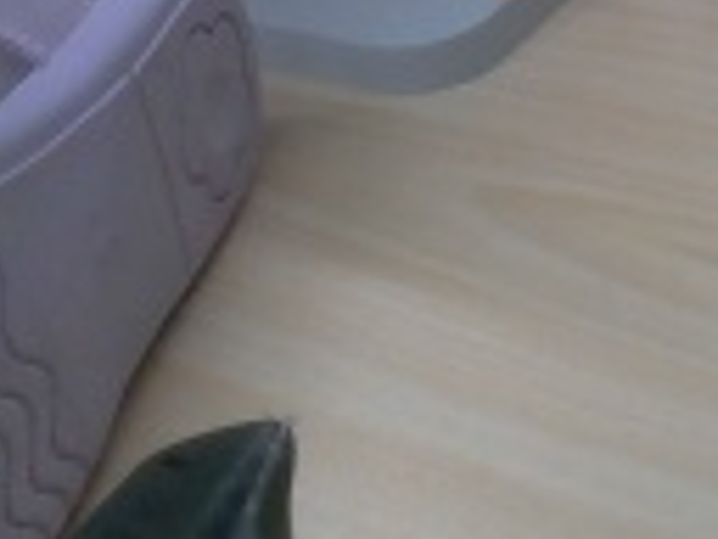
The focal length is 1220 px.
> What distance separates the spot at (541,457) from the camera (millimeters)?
Roughly 195 millimeters.
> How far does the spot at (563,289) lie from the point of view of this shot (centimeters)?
Roughly 22.6 centimeters.
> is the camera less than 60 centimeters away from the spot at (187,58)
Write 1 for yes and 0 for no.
1
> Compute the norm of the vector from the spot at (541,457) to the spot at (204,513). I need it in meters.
Roughly 0.118 meters.
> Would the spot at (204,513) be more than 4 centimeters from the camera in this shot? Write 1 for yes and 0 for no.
1
